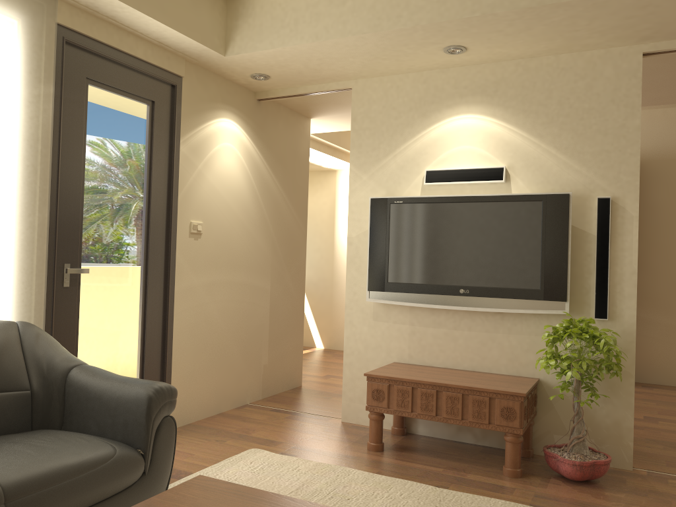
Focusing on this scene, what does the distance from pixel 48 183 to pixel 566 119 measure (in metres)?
3.13

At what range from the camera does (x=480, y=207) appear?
153 inches

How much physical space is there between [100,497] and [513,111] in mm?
3277

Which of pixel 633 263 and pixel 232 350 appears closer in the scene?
pixel 633 263

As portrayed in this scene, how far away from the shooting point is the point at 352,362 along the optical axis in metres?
4.41

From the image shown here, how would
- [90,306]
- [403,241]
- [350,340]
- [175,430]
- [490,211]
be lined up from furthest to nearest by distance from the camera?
[350,340], [403,241], [490,211], [90,306], [175,430]

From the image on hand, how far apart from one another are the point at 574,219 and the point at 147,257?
110 inches

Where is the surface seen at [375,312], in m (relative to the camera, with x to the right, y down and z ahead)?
(0.28, 0.44, 4.34)

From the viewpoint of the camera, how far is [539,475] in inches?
134

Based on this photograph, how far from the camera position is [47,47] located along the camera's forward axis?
314cm

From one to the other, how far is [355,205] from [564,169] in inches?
58.9

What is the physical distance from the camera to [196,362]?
14.1ft

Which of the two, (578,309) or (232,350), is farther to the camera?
(232,350)

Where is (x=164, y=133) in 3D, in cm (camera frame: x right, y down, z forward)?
(-118, -82, 399)

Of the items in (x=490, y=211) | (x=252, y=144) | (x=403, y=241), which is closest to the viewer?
(x=490, y=211)

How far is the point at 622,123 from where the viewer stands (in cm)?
362

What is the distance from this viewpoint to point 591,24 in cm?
332

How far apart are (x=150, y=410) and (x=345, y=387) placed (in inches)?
85.0

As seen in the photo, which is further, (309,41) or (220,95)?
(220,95)

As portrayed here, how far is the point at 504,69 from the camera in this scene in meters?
3.96

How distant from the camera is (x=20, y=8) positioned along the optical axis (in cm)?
300

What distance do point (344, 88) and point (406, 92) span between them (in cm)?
53

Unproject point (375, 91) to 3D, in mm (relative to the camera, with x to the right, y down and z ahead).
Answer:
(280, -1215, 4388)
